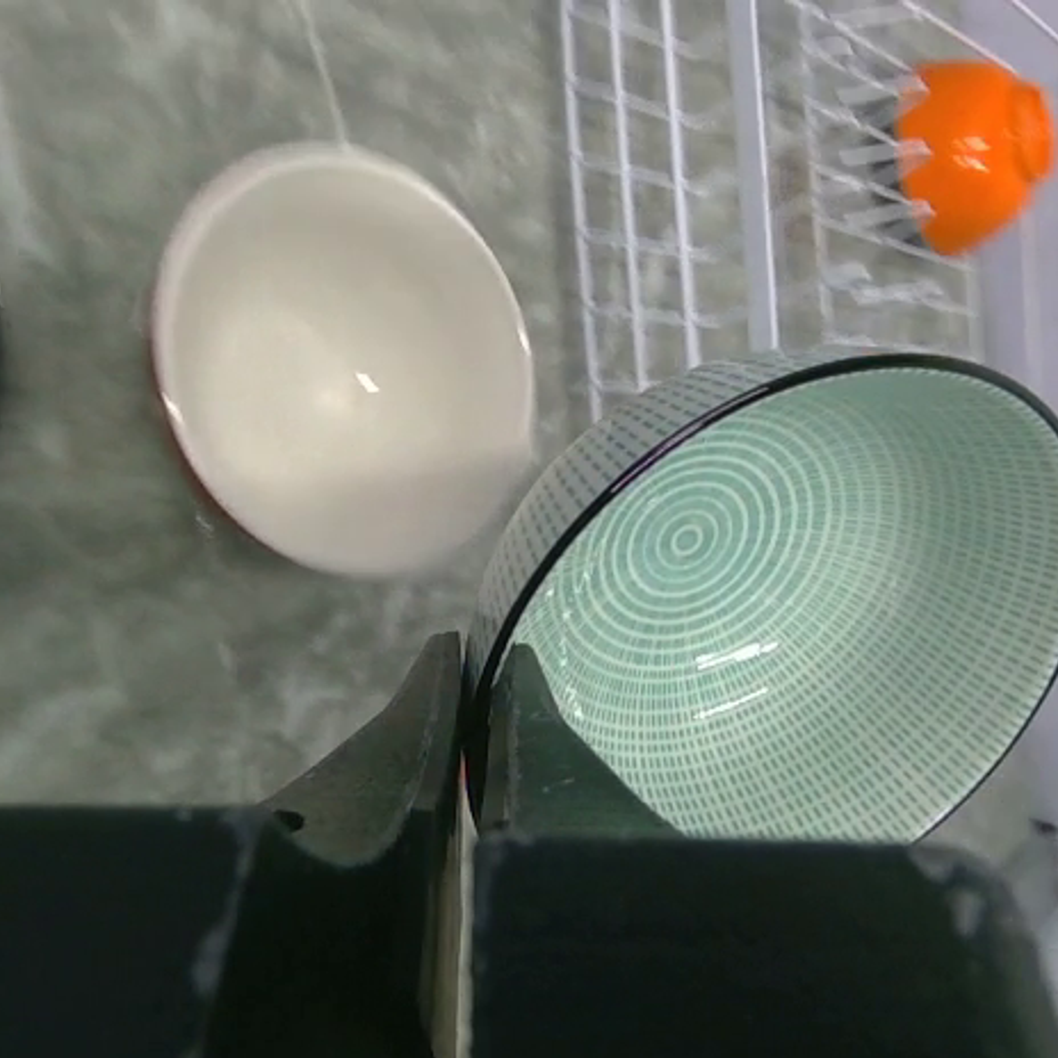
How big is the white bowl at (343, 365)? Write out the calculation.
Real size ≈ 11.5 cm
Endpoints: (343, 147), (343, 573)
Size in the image = 573 - 147 = 426 px
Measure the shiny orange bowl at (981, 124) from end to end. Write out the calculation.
Real size ≈ 9.9 cm
Endpoints: (966, 62), (988, 237)
Size in the image = √((988 - 966)² + (237 - 62)²) = 176 px
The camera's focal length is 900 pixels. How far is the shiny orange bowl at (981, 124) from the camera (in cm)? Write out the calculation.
Depth = focal length × real size / size in the image = 900 × 9.9 / 176 = 50.6 cm
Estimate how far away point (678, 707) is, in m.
0.186
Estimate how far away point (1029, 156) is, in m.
0.509
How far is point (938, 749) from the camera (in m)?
0.174
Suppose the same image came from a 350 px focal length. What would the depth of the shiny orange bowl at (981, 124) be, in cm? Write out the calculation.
Depth = focal length × real size / size in the image = 350 × 9.9 / 176 = 19.7 cm
